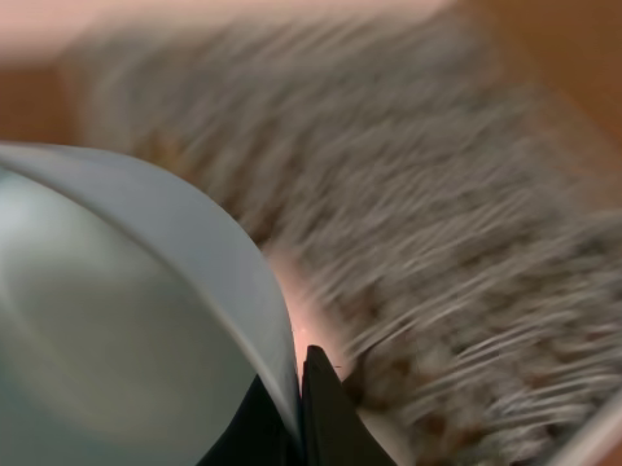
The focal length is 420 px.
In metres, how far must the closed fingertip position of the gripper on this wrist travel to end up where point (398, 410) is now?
0.293

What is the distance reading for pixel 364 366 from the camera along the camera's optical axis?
36.4cm

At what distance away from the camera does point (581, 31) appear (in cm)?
53.0

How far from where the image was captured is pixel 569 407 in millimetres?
395

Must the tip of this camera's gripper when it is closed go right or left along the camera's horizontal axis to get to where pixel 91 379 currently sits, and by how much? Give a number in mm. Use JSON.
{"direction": "left", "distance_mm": 62}

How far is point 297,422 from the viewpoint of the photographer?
2.67 inches

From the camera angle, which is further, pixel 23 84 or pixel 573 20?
pixel 573 20

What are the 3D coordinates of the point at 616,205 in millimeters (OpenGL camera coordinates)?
(353, 32, -504)

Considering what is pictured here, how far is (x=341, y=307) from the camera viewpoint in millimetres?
386

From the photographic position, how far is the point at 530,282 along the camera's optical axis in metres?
0.461

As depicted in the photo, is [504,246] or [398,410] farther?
[504,246]

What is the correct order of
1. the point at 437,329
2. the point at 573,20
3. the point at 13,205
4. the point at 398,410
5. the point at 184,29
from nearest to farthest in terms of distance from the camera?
the point at 13,205
the point at 398,410
the point at 437,329
the point at 184,29
the point at 573,20

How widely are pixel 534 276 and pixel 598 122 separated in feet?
0.776

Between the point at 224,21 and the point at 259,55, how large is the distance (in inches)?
3.80

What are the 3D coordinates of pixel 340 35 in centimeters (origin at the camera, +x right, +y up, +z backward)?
(3.5, 24.2, -51.6)

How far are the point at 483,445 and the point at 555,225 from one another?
0.922 feet

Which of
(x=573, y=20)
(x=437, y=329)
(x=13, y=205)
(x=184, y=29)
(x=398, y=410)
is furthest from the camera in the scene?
(x=573, y=20)

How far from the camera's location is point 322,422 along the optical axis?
0.205 ft

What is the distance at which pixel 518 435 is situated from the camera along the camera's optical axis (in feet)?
1.202

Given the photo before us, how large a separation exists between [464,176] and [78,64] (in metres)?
0.467

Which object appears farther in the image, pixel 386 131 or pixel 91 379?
pixel 386 131

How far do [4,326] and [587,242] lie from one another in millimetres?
560

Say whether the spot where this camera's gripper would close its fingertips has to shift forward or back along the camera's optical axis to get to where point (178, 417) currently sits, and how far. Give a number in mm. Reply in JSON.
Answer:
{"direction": "forward", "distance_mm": 31}

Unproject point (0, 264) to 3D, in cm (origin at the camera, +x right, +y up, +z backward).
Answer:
(-8.6, -0.9, -11.1)

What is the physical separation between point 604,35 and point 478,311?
0.373 metres

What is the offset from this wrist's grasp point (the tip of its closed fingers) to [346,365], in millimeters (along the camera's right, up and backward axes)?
(35, -78, -264)

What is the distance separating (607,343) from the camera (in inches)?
16.74
